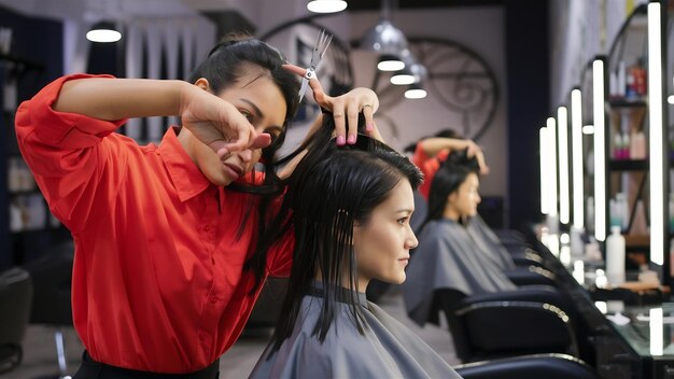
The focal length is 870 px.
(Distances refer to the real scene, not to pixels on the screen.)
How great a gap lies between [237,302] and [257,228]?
0.12 m

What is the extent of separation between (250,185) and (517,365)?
82cm

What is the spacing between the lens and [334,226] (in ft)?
4.25

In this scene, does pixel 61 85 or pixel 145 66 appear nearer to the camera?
pixel 61 85

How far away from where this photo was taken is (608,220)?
11.0 feet

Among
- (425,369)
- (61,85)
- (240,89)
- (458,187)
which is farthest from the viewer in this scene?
(458,187)

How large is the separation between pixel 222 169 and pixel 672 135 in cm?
204

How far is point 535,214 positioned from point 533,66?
161 cm

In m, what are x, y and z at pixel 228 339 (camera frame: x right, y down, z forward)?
(-0.17, 0.24, 1.37)

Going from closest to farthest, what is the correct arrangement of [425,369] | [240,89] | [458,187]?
1. [240,89]
2. [425,369]
3. [458,187]

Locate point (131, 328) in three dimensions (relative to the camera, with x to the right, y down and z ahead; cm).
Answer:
(-29, 20, 125)

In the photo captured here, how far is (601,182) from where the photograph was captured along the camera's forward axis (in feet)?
11.5

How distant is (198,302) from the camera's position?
1.27 metres

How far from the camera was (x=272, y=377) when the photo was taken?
129 centimetres

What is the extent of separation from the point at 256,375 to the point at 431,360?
0.32m

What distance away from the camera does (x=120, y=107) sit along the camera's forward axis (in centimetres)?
104

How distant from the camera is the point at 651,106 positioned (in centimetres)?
244

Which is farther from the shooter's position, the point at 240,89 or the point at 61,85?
the point at 240,89

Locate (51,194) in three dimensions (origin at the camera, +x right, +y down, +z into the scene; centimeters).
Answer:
(-37, 1, 114)

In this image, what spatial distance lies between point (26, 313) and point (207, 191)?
2542mm

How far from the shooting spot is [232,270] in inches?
50.7

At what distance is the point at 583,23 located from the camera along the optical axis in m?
5.60

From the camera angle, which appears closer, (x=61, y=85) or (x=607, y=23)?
(x=61, y=85)
